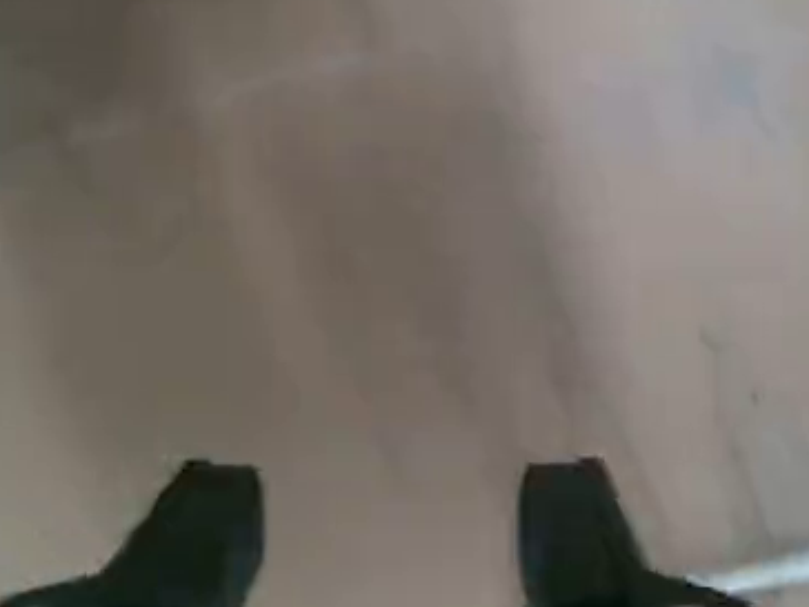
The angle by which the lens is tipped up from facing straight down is 20°.
